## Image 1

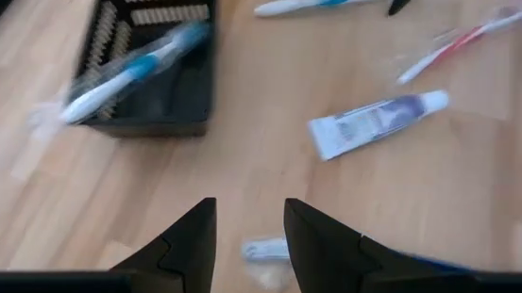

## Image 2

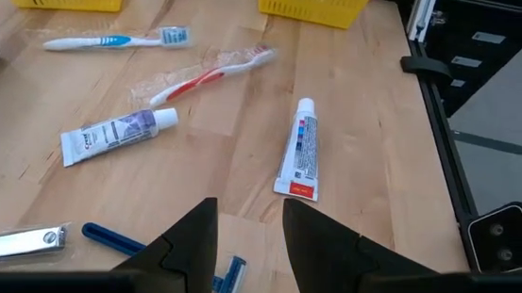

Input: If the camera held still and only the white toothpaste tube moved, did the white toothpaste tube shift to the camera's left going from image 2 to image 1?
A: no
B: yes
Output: A: no
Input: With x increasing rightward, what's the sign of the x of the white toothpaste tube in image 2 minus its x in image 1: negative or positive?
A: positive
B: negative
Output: B: negative
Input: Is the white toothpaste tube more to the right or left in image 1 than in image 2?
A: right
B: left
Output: A: right
